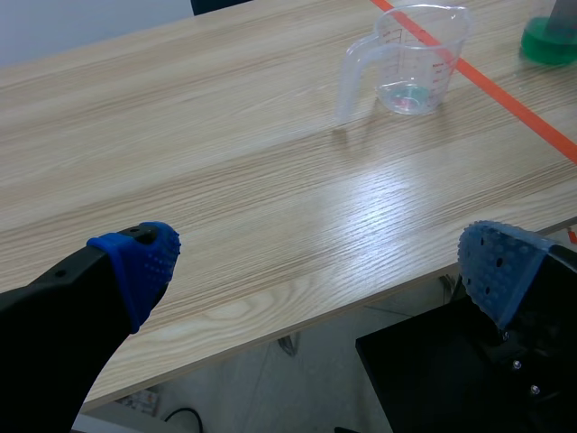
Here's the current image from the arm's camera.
3D dist the spot at 486,102 to the spot at 50,230 ... 0.491 meters
distance from the spot at 255,68 to the spot at 472,199 ... 0.339 meters
the spot at 552,63 ↔ the spot at 111,385 distance ... 0.567 meters
distance camera to the spot at 50,230 ... 0.358 meters
the spot at 255,68 depth value ... 0.495 meters
the spot at 233,383 depth beyond the spot at 472,199 ... 0.594 meters
the spot at 486,102 vs the spot at 111,385 closest ... The spot at 111,385
lens-to-spot at 552,63 distance ... 0.419 meters
